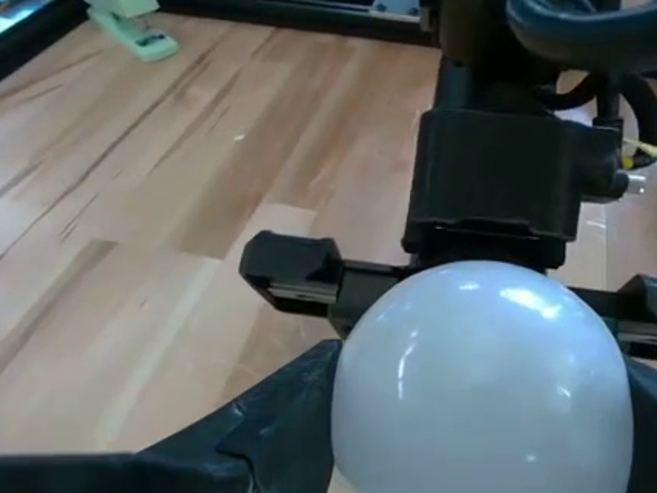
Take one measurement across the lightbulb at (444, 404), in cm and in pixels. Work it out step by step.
Real size ≈ 5.0 cm
Edge pixels: (332, 404), (631, 404)
Size in the image = 631 − 332 = 299 px
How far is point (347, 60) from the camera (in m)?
0.435
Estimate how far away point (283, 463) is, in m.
0.069
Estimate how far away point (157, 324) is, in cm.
26.5
